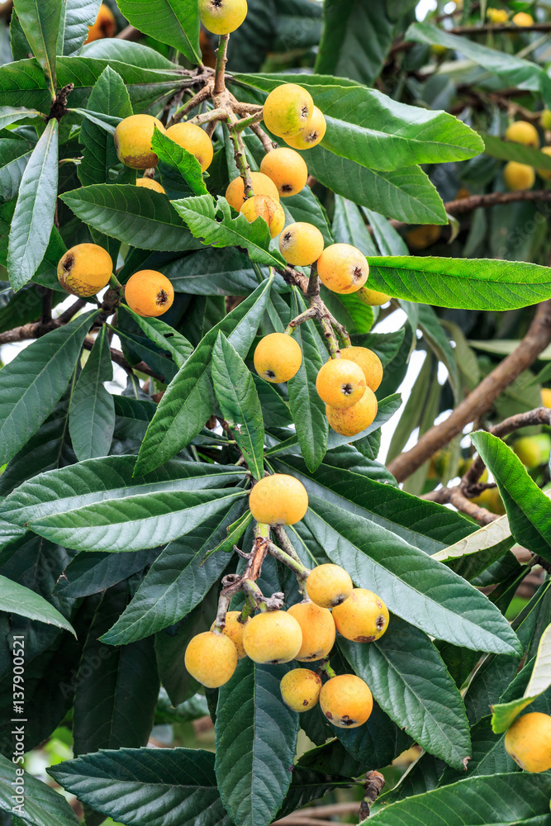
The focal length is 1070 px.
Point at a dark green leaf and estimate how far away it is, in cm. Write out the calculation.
Location: (35, 208)
Endpoints: (17, 287), (54, 119)
Apparent size = sqrt((54 - 17)^2 + (287 - 119)^2) = 172 px
Real size: about 11.1 cm
Distance from the camera = focal length * real size / apparent size = 1070 * 11.1 / 172 = 69.1 cm
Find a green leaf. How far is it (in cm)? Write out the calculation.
Location: (410, 581)
Endpoints: (309, 511), (515, 652)
Apparent size = sqrt((515 - 309)^2 + (652 - 511)^2) = 250 px
Real size: about 15.7 cm
Distance from the camera = focal length * real size / apparent size = 1070 * 15.7 / 250 = 67.2 cm
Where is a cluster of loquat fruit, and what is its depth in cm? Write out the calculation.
Location: (296, 624)
Endpoints: (272, 476), (329, 721)
Apparent size = sqrt((329 - 272)^2 + (721 - 476)^2) = 252 px
Real size: about 14.7 cm
Distance from the camera = focal length * real size / apparent size = 1070 * 14.7 / 252 = 62.4 cm
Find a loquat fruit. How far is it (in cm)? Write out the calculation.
Location: (314, 630)
Endpoints: (309, 602), (319, 659)
Apparent size = sqrt((319 - 309)^2 + (659 - 602)^2) = 58 px
Real size: about 3.4 cm
Distance from the camera = focal length * real size / apparent size = 1070 * 3.4 / 58 = 62.7 cm
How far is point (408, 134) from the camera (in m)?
0.729
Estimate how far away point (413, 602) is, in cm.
66.7
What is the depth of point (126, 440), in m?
0.795
